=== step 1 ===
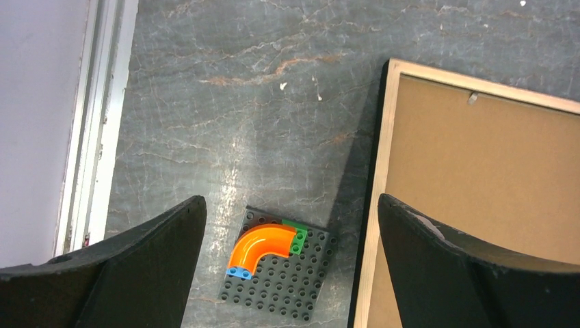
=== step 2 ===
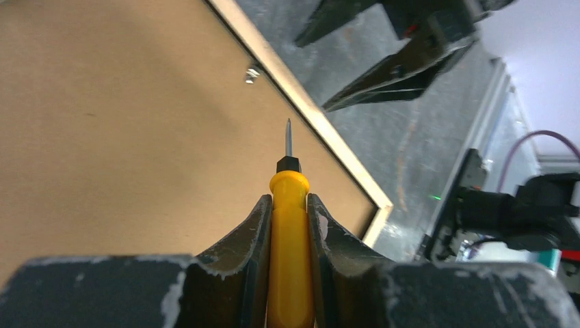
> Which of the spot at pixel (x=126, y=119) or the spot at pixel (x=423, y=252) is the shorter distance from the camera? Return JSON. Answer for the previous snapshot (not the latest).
{"result": "spot at pixel (x=423, y=252)"}
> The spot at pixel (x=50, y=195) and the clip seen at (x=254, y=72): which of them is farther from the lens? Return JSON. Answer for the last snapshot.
{"result": "clip seen at (x=254, y=72)"}
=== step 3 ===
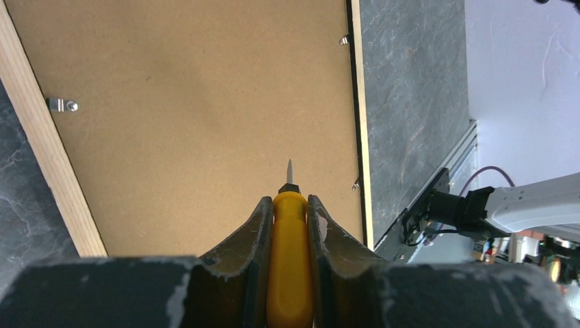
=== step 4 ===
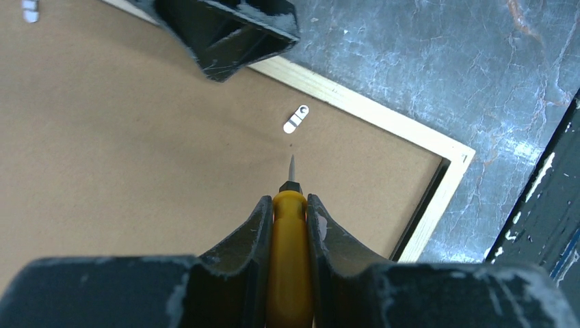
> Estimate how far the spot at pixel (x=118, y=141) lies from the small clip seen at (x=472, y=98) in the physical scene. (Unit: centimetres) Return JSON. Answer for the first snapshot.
{"result_cm": 44.3}
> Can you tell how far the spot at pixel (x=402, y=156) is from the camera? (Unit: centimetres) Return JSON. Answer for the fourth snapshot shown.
{"result_cm": 22.9}
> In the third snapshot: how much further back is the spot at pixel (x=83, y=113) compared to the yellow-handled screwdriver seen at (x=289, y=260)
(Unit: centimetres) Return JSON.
{"result_cm": 10.2}
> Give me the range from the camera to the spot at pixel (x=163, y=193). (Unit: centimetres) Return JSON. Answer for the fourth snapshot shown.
{"result_cm": 22.3}
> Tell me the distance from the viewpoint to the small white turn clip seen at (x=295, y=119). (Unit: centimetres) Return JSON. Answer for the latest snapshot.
{"result_cm": 21.6}
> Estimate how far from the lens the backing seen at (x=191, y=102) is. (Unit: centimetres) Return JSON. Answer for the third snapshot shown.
{"result_cm": 24.4}
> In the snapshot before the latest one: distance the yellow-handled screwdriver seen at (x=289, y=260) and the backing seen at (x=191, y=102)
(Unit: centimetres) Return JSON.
{"result_cm": 18.8}
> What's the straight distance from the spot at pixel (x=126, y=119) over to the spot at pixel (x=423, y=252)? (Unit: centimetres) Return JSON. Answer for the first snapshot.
{"result_cm": 36.6}
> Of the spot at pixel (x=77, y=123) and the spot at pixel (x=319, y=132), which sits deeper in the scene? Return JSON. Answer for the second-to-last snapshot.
{"result": "spot at pixel (x=319, y=132)"}
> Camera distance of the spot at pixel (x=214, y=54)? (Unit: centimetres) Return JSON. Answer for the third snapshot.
{"result_cm": 25.0}
